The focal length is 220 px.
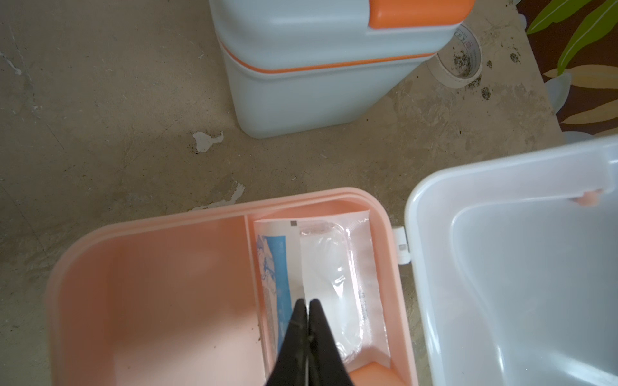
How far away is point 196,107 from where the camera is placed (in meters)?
0.229

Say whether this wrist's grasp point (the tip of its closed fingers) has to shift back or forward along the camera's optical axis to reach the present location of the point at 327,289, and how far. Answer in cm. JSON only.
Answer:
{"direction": "forward", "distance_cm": 3.4}

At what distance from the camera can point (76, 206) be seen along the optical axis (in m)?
0.196

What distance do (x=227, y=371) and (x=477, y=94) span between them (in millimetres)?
456

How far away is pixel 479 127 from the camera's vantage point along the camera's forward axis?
0.324m

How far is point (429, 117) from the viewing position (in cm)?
30.3

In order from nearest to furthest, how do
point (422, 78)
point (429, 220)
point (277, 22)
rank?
point (277, 22)
point (429, 220)
point (422, 78)

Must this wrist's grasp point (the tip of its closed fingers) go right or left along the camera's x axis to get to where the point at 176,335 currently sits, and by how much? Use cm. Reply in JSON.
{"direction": "left", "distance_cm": 10.7}

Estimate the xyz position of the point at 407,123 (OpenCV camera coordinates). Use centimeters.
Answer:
(13.5, -8.5, 29.2)

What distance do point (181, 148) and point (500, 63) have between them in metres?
0.484

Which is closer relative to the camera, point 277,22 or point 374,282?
point 277,22

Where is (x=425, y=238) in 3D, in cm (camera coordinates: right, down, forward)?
(6.9, 2.6, 12.7)

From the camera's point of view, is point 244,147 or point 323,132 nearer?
point 244,147

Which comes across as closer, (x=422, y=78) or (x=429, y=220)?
(x=429, y=220)

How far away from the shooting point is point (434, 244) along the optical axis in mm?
128

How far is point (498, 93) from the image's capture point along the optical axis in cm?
34.1

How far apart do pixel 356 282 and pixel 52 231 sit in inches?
10.34

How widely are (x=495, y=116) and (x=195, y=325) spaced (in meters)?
0.466

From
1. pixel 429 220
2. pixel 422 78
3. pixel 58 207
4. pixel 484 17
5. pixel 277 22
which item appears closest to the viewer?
pixel 277 22

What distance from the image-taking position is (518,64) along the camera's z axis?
35.9cm

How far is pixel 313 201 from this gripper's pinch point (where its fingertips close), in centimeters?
5.0

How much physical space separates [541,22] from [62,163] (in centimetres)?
73.5

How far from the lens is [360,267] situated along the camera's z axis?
0.434 ft

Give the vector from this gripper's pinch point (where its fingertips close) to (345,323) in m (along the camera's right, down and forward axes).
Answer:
(0.022, 0.025, 0.035)

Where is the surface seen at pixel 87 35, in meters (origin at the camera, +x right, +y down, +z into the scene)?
(-0.217, -0.143, 0.212)

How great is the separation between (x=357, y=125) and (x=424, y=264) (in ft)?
0.618

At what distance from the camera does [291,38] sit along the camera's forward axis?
103 mm
